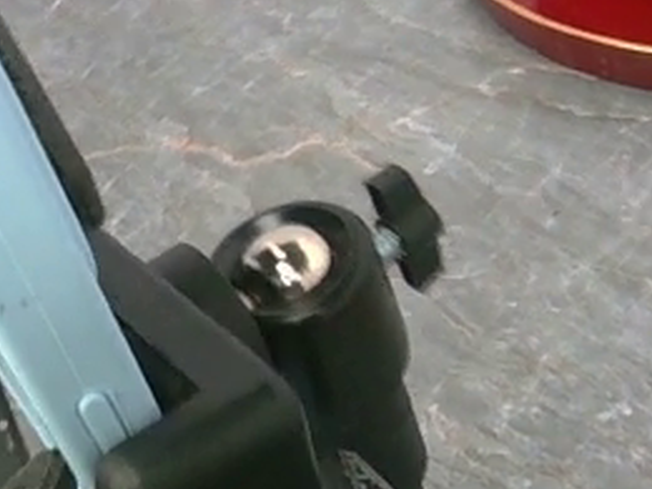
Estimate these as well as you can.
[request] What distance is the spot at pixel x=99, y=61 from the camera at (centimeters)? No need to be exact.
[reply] 54cm
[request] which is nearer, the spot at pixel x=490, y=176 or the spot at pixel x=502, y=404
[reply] the spot at pixel x=502, y=404
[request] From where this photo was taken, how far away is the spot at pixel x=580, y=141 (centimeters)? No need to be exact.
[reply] 41cm
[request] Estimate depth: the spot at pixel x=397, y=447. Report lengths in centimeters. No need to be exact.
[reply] 15cm
